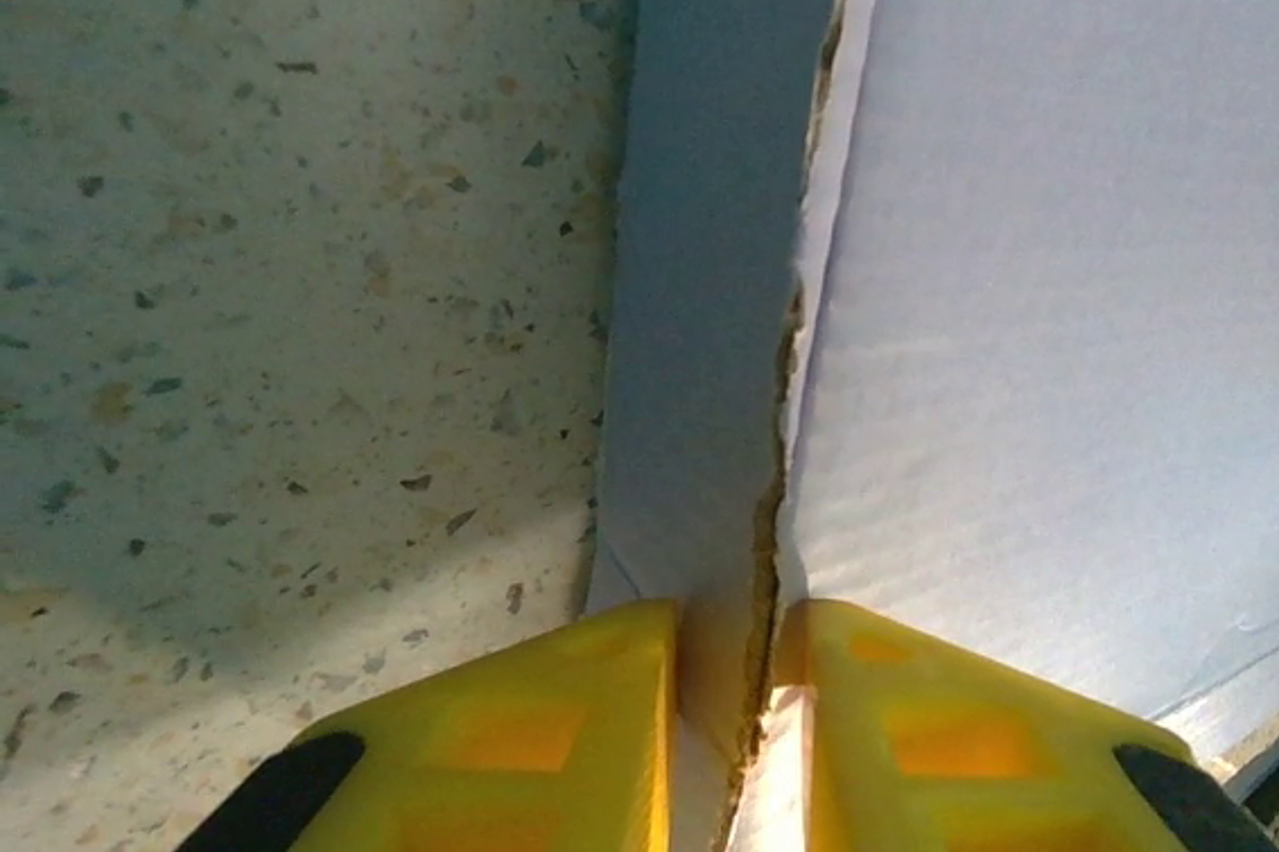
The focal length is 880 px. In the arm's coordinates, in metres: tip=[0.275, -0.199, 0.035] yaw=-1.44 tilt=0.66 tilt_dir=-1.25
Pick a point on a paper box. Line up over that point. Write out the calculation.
Paper box: at (1031, 224)
Going straight down, the gripper lands at: (734, 649)
Offset right in the picture ≈ 0.035 m
Offset up in the picture ≈ 0.043 m
Picture right, in the arm's axes = (cos(yaw), sin(yaw)) = (cos(-1.44), sin(-1.44)) = (0.130, -0.991)
Picture up, in the arm's axes = (-sin(yaw), cos(yaw)) = (0.991, 0.130)
Move = offset right × picture right + offset up × picture up = 0.035 × (0.130, -0.991) + 0.043 × (0.991, 0.130) = (0.047, -0.029) m
New position = tip + move = (0.275, -0.199) + (0.047, -0.029) = (0.322, -0.228) m
Length of the move = √(0.047² + (-0.029)²) = 0.055 m
Already lined up (within 0.02 m)? 0.055 ≥ 0.02, so no
